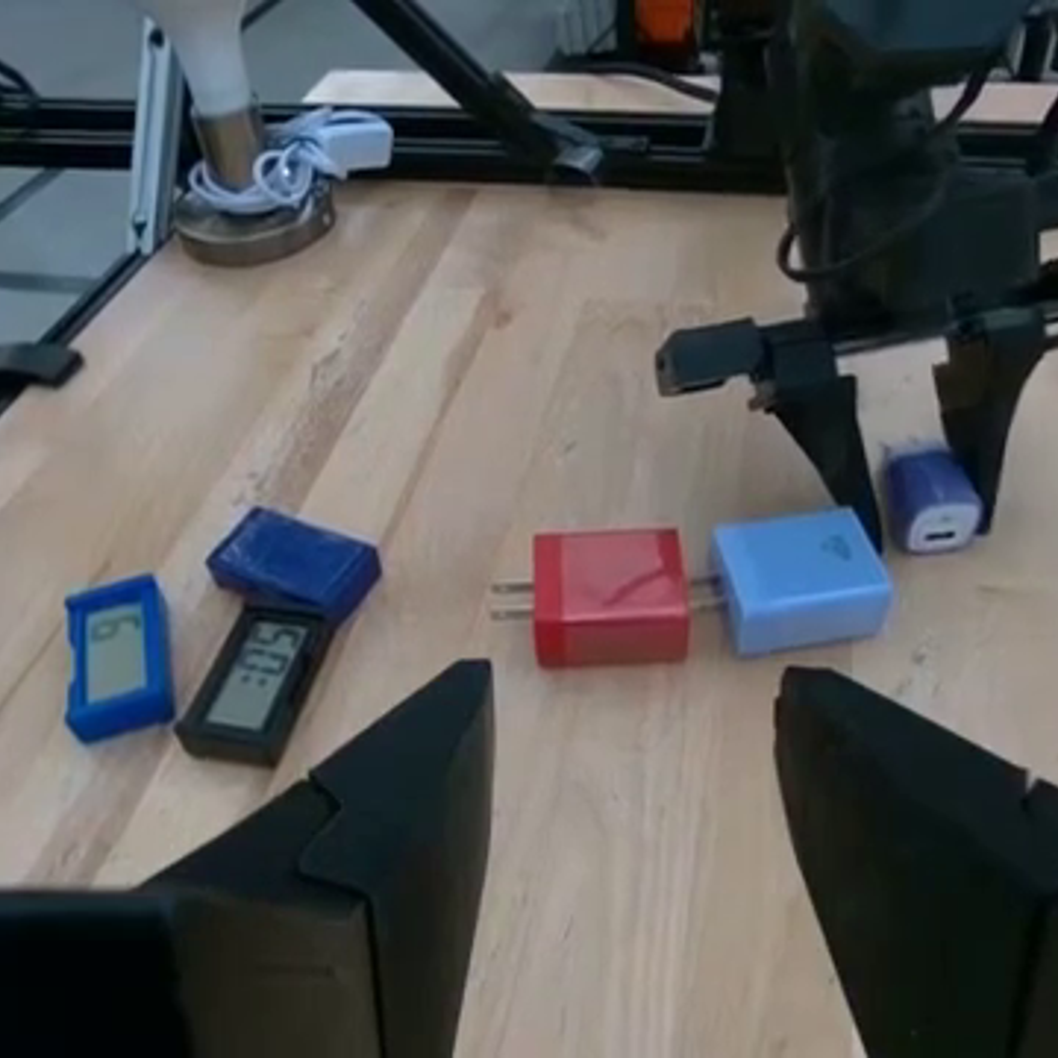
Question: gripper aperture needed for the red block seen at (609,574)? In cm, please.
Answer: Maybe 5.4 centimetres.

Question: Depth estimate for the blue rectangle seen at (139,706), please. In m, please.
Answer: Looks like 0.335 metres.

